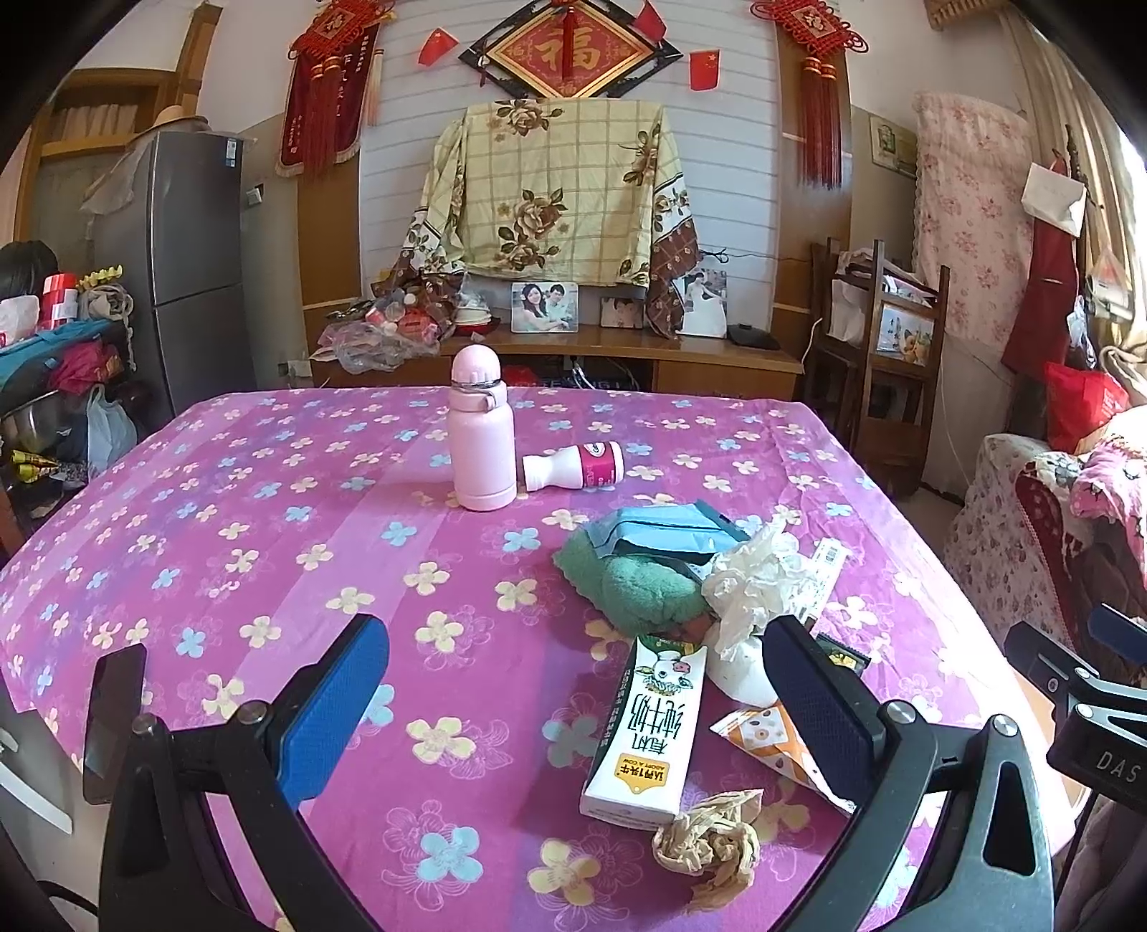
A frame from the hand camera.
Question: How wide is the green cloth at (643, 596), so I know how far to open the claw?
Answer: Probably around 5.5 cm.

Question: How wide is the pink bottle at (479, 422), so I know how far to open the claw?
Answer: Probably around 6.4 cm.

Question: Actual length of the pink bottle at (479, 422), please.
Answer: Looks like 17.1 cm.

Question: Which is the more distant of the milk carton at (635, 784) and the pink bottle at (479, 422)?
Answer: The pink bottle sits farther back.

